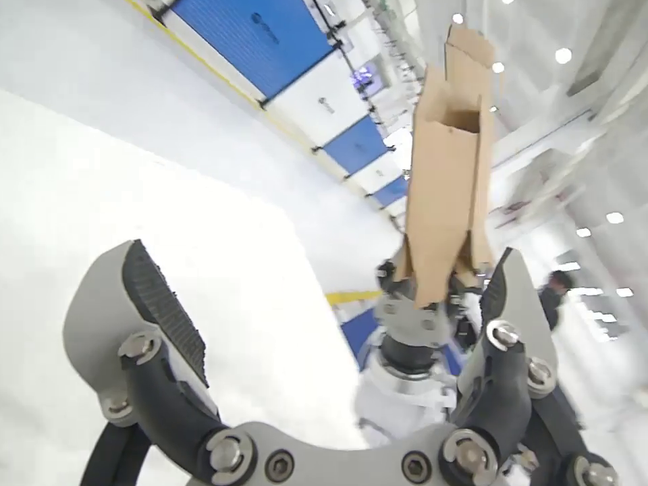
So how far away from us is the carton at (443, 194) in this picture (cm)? 23.9
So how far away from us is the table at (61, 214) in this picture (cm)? 30.1
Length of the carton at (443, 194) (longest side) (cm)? 22.8
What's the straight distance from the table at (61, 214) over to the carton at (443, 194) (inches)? 14.0
